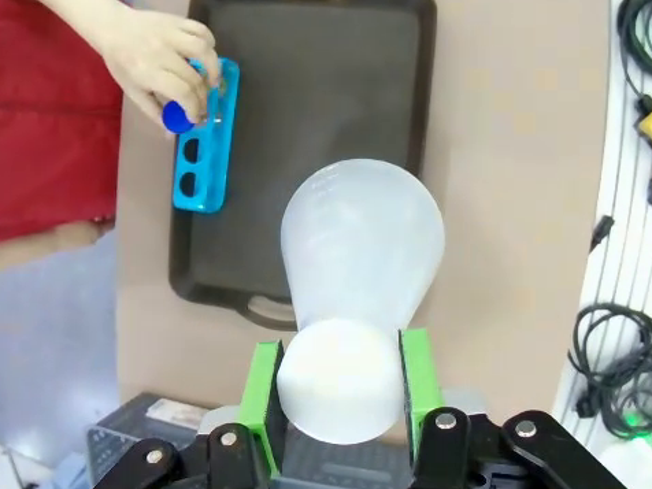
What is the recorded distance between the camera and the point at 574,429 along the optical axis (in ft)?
2.34

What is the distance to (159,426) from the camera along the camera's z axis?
573 millimetres

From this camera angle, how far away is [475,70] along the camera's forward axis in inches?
20.69

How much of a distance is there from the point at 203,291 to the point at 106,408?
1511 millimetres

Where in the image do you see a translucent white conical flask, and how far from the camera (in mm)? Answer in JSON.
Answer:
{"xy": [360, 265], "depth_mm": 183}

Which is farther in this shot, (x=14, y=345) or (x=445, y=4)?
(x=14, y=345)

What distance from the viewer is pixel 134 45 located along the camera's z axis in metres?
0.41

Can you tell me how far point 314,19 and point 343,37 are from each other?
0.04 m

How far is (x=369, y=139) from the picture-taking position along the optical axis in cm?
55.2

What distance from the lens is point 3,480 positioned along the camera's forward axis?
78.88 inches

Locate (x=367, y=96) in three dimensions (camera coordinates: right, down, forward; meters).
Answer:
(0.048, -0.166, 0.545)

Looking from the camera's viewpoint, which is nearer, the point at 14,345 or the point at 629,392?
the point at 629,392

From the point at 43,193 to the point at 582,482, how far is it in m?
0.64

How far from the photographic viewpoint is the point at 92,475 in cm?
55.6

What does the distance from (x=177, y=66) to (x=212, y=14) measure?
0.596 feet

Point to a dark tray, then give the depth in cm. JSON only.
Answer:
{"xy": [321, 70], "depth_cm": 54.6}

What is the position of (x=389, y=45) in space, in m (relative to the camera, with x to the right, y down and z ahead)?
(0.074, -0.224, 0.531)

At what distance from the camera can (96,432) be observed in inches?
21.88

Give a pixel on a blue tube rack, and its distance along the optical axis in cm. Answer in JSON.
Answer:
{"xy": [204, 139], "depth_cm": 52.2}
